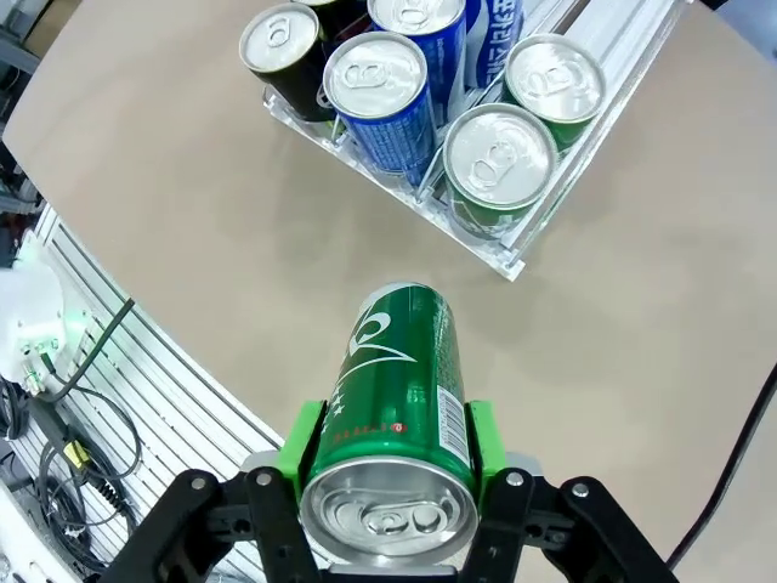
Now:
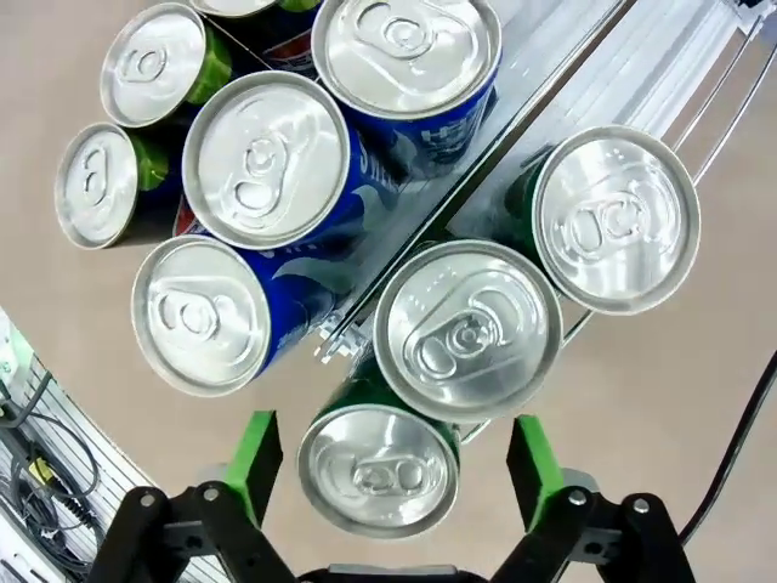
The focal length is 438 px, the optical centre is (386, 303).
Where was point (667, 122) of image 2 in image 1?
[639, 57]
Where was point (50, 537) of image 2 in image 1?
[75, 536]
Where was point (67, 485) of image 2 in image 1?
[103, 468]
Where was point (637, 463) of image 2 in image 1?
[678, 317]
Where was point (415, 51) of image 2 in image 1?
out of view
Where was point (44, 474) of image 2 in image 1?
[81, 455]
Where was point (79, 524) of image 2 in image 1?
[109, 517]
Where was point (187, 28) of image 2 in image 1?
out of view
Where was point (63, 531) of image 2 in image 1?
[89, 528]
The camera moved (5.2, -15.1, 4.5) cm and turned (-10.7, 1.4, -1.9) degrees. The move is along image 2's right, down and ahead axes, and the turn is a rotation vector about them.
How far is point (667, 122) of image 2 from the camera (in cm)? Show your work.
Same point in image 1: (639, 57)
Lens distortion: too large to triangulate
Depth ≈ 21.2 cm
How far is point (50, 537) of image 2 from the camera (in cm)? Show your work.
Same point in image 1: (75, 536)
Lens distortion: too large to triangulate
Depth ≈ 53.7 cm
